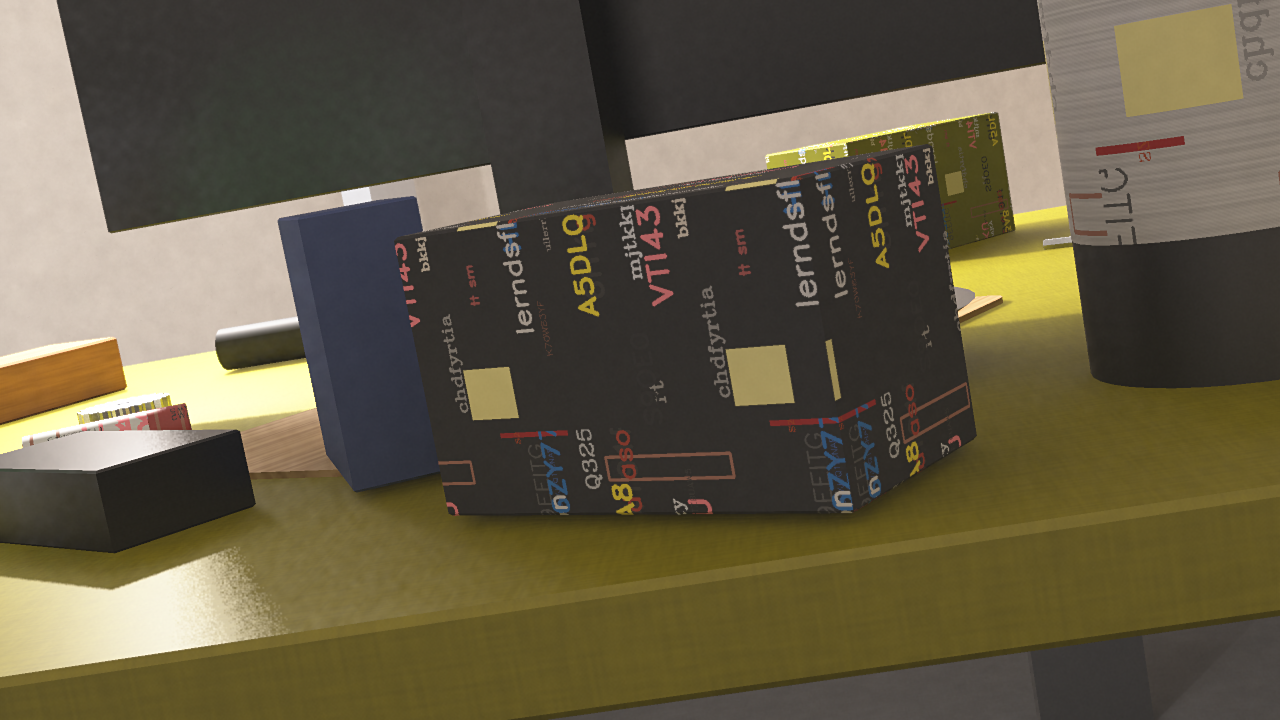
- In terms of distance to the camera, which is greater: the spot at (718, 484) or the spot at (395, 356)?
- The spot at (395, 356).
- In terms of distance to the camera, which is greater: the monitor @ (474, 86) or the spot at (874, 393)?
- The monitor @ (474, 86).
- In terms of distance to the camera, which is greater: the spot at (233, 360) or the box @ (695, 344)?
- The spot at (233, 360).
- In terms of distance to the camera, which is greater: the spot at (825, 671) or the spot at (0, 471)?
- The spot at (0, 471).
